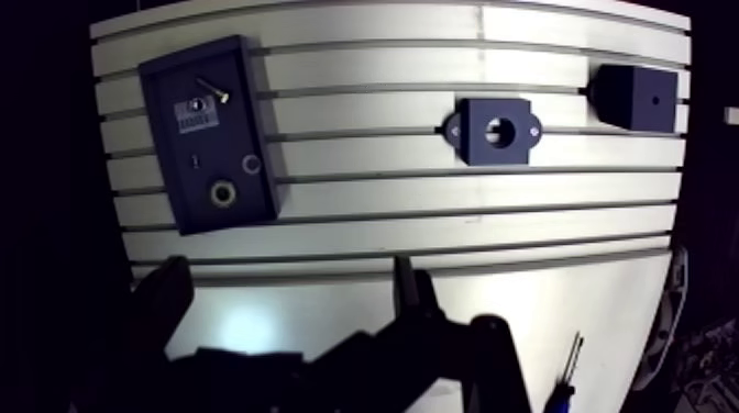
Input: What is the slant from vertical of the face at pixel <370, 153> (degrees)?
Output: about 90 degrees
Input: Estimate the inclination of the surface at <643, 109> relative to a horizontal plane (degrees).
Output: about 0 degrees
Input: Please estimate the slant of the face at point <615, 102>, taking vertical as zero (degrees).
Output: about 5 degrees
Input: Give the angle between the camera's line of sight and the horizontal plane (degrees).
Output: about 73 degrees
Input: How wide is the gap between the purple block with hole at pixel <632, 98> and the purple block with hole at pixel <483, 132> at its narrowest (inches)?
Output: about 3 inches
